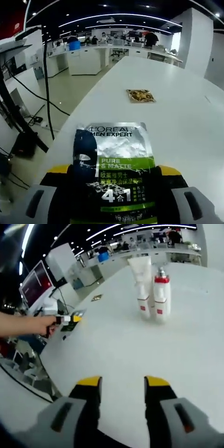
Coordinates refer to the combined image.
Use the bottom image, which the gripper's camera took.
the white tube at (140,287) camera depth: 215 millimetres
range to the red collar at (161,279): 181 millimetres
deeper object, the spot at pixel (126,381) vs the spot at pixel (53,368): the spot at pixel (53,368)
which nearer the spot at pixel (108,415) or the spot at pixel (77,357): the spot at pixel (108,415)
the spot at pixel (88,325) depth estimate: 397 millimetres
